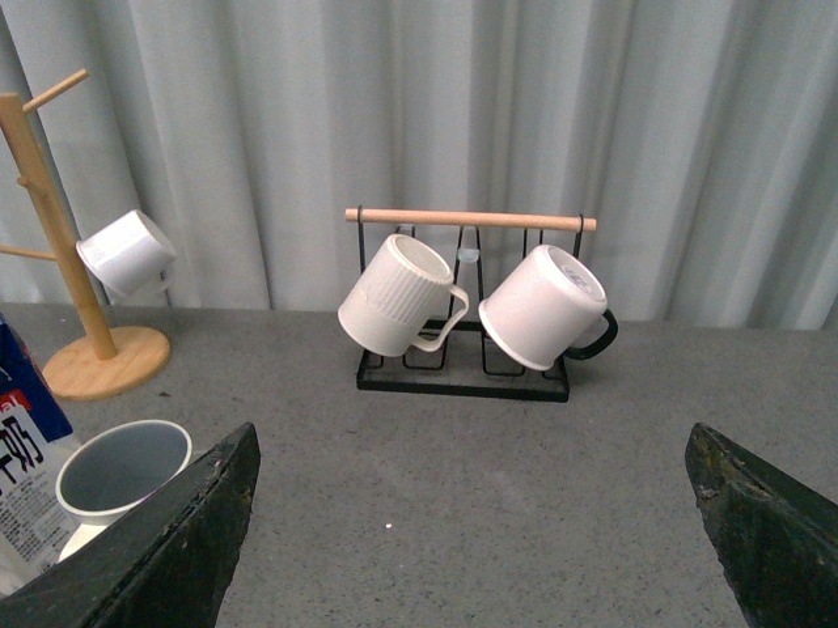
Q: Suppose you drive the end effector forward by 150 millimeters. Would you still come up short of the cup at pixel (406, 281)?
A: Yes.
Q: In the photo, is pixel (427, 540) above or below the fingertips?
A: In the photo, pixel (427, 540) is below the fingertips.
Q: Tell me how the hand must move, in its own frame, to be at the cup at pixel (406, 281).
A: You'd move 21 millimeters left, 136 millimeters down and 349 millimeters forward.
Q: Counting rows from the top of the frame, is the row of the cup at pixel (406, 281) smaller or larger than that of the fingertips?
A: The row number is smaller for the cup at pixel (406, 281).
